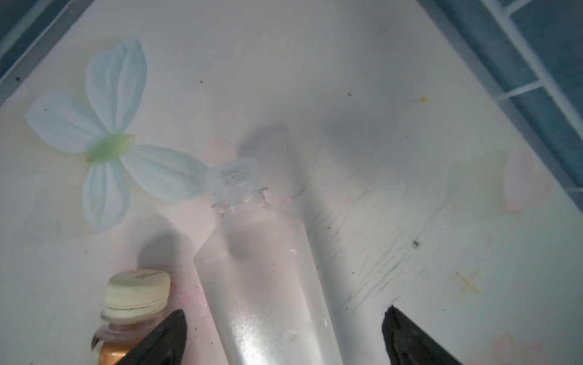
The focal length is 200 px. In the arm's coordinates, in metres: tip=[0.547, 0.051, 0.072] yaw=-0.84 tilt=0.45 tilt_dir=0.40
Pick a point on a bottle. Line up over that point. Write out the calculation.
Bottle: pixel (136, 289)
Where the gripper would land: (273, 265)
Gap right in the image ≈ -0.081 m
Gap up in the image ≈ 0.000 m
Image right, in the arm's axes = (cos(yaw), sin(yaw)) = (cos(-0.84), sin(-0.84)) = (0.667, -0.745)
Image up, in the arm's axes = (-sin(yaw), cos(yaw)) = (0.745, 0.667)
Move = gap right × image right + gap up × image up = -0.081 × (0.667, -0.745) + 0.000 × (0.745, 0.667) = (-0.054, 0.060) m
Goal = tip + move = (0.547, 0.051) + (-0.054, 0.060) = (0.493, 0.111) m
Distance to move = √((-0.054)² + 0.060²) = 0.081 m
Lined up to begin with (within 0.02 m)? 0.081 ≥ 0.02, so no
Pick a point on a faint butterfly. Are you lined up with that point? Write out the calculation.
Faint butterfly: pixel (73, 130)
Where the gripper would land: (273, 265)
Gap right in the image ≈ -0.127 m
Gap up in the image ≈ 0.089 m
Image right, in the arm's axes = (cos(yaw), sin(yaw)) = (cos(-0.84), sin(-0.84)) = (0.667, -0.745)
Image up, in the arm's axes = (-sin(yaw), cos(yaw)) = (0.745, 0.667)
Move = gap right × image right + gap up × image up = -0.127 × (0.667, -0.745) + 0.089 × (0.745, 0.667) = (-0.018, 0.154) m
Goal = tip + move = (0.547, 0.051) + (-0.018, 0.154) = (0.529, 0.205) m
Distance to move = √((-0.018)² + 0.154²) = 0.155 m
Lined up (within 0.02 m)? 0.155 ≥ 0.02, so no
